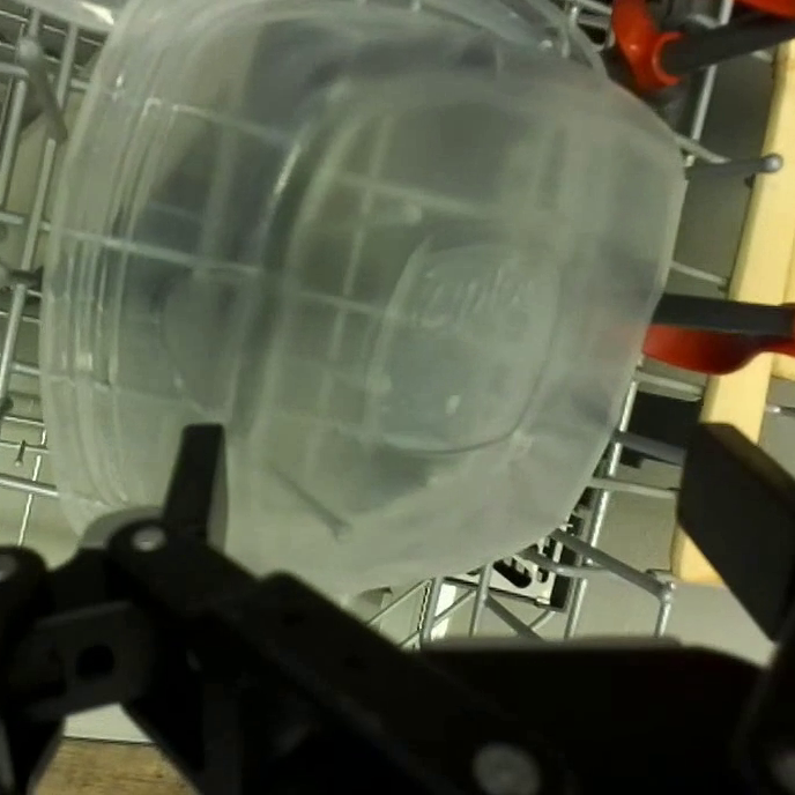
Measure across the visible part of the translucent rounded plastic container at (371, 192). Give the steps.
Real size ≈ 15.6 cm
Edges: (59, 183), (641, 340)
Size in the image = √((641 − 59)² + (340 − 183)²) = 603 px
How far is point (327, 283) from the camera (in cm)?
19.2
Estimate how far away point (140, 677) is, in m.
0.116
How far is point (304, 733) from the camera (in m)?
0.083
